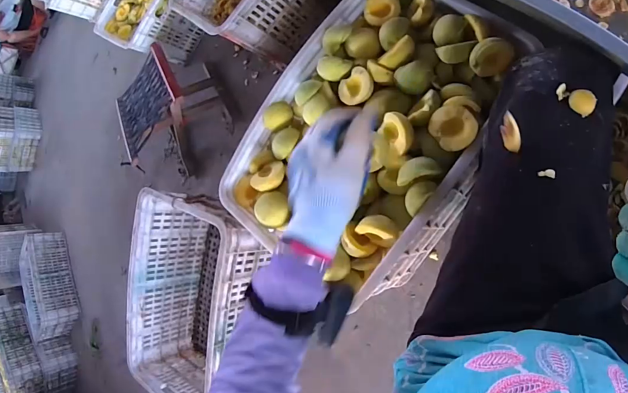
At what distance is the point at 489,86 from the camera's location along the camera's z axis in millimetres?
485

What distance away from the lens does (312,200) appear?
32.0cm

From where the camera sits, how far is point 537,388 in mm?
164

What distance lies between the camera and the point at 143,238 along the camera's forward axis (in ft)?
2.720

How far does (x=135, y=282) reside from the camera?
2.724ft

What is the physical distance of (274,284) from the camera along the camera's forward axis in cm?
29.8

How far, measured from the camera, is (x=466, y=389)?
191mm

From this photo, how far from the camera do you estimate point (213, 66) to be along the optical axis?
1.075 meters

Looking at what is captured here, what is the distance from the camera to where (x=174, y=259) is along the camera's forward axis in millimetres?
930
